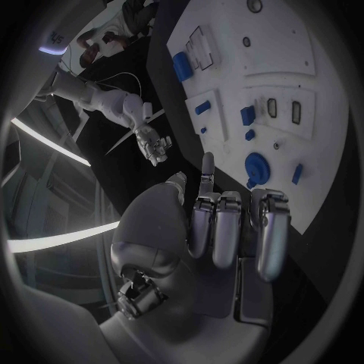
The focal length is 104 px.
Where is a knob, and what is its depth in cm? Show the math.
Pixel: (256, 164)
Opposite edges: (253, 152), (262, 184)
Apparent span = sqrt((262 - 253)**2 + (184 - 152)**2) = 33 px
Actual span ~ 5.9 cm
Depth = focal length * actual span / apparent span = 104 * 5.9 / 33 = 18.6 cm
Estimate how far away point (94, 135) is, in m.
0.737
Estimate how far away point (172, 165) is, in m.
1.070
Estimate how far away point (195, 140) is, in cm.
45.3
